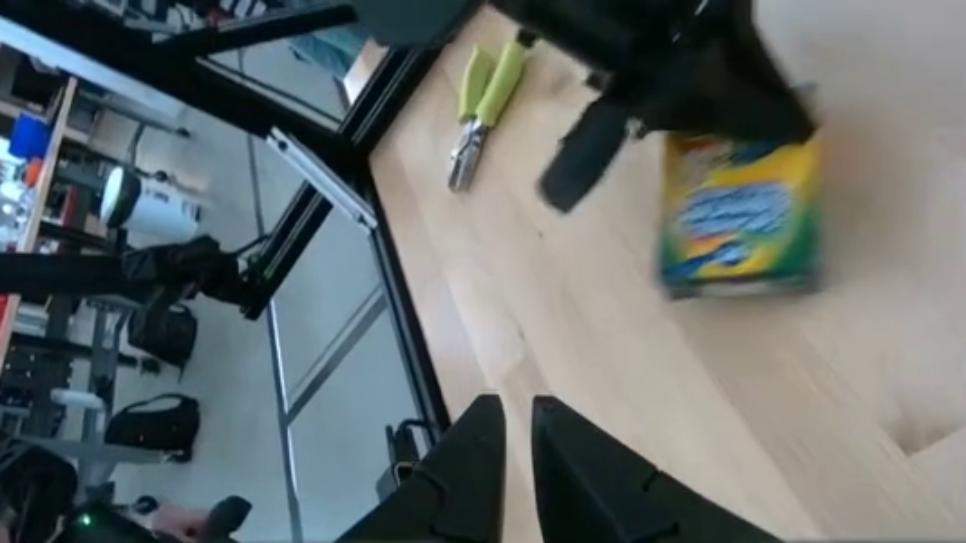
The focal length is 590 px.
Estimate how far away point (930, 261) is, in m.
0.248
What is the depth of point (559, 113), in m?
0.451
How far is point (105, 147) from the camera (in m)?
4.819
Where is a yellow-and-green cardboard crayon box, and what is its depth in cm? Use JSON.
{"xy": [742, 187], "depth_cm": 29.2}
